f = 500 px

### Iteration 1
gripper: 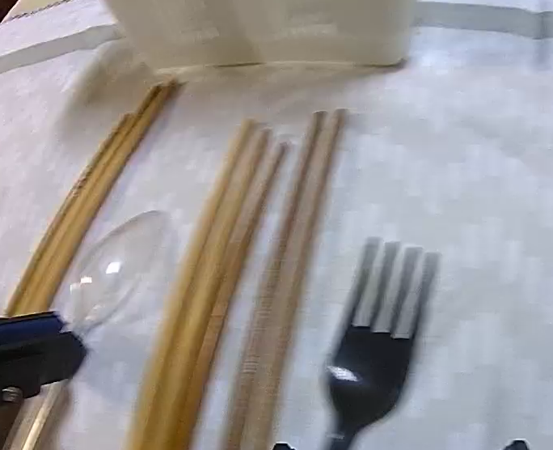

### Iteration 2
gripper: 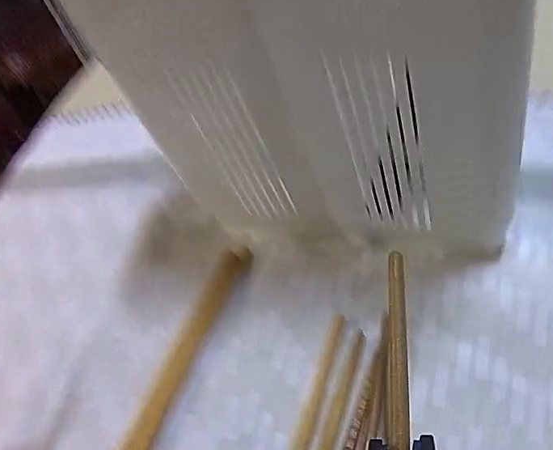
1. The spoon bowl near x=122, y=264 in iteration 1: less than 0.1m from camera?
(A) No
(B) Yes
A
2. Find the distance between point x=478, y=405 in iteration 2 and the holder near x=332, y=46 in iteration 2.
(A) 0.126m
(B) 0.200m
A
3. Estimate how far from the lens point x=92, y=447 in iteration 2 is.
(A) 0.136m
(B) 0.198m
B
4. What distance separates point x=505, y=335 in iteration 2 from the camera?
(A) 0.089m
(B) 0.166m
B
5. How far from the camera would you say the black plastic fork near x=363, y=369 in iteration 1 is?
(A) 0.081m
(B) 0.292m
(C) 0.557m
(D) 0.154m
D
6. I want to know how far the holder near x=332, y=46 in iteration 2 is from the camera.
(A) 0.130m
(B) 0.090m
A
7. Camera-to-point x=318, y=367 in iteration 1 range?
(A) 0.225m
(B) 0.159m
B
